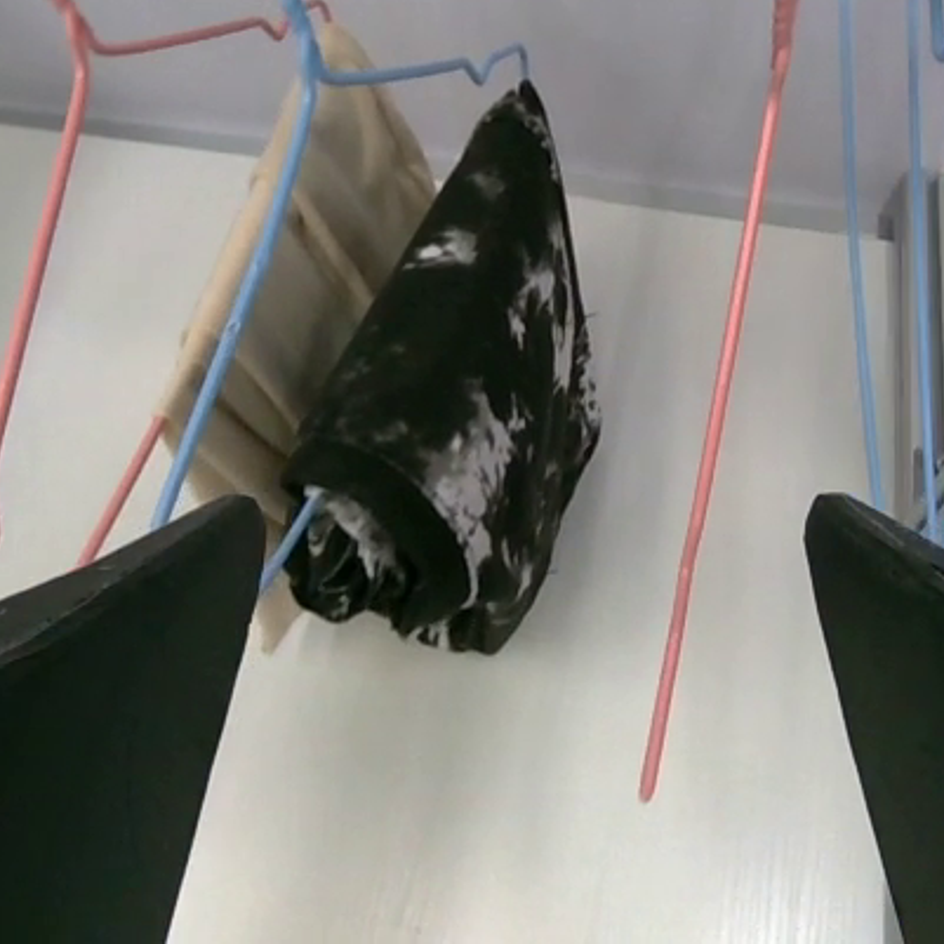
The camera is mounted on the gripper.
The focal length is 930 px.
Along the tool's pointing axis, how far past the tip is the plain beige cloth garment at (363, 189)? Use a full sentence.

The approach-axis offset between the TCP and the plain beige cloth garment at (363, 189) is 312 millimetres.

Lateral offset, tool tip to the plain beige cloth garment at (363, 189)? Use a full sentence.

The left/right gap between the gripper fingers and the plain beige cloth garment at (363, 189) measures 96 millimetres left.

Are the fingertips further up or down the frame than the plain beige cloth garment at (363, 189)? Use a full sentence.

In the frame, the fingertips appear further down.

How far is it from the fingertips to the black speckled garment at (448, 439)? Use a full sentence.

Measured from the fingertips, the black speckled garment at (448, 439) is 196 millimetres away.

